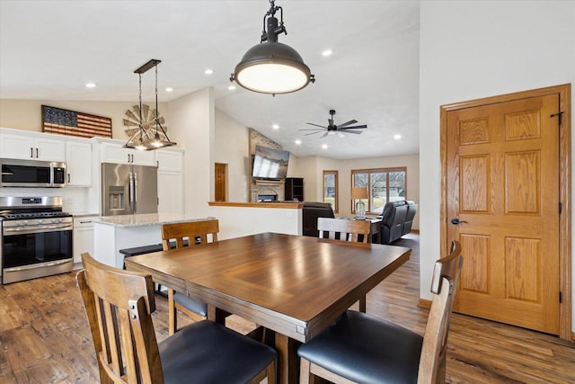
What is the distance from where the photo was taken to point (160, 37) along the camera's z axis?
3154mm

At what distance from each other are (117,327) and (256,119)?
7.25 m

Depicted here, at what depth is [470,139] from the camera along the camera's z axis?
2709 mm

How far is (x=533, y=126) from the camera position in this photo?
2.43m

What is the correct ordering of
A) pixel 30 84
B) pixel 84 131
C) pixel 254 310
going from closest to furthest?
pixel 254 310 < pixel 30 84 < pixel 84 131

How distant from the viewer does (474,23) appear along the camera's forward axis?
2668 mm

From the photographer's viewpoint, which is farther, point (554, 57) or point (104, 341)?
point (554, 57)

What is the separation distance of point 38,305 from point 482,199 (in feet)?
15.1

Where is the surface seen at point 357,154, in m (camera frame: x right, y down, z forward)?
(2.35, -1.28, 9.66)

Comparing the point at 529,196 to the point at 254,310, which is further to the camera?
the point at 529,196

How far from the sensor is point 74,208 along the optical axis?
4.73m

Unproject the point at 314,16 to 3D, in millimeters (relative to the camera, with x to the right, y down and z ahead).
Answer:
(305, -2015, 3285)

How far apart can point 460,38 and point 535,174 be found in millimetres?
1431

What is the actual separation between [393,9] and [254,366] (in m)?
3.92

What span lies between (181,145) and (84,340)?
4125 millimetres

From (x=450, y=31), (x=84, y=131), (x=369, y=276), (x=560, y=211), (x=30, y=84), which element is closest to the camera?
(x=369, y=276)

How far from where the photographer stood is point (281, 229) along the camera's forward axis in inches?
169

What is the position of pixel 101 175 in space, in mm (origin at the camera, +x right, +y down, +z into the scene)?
(-2991, -261, 4605)

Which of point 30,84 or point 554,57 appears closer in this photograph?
point 554,57

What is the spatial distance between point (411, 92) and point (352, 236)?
459 centimetres

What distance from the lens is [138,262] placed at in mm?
1503

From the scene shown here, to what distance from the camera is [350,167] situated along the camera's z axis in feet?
34.0

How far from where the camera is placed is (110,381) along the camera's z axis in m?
1.14
